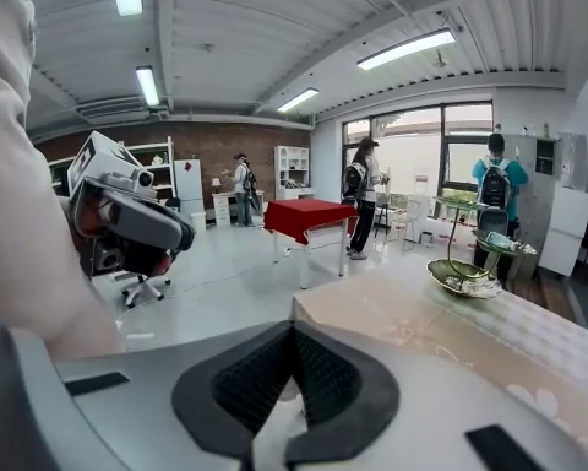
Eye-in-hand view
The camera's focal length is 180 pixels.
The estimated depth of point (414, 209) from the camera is 2.84 meters.
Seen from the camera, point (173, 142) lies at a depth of 3.57 meters.
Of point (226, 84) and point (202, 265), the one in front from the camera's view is point (202, 265).
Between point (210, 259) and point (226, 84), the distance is 3.16 meters.
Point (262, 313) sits 1.49 meters from the camera.
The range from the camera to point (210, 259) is 2.48 meters.
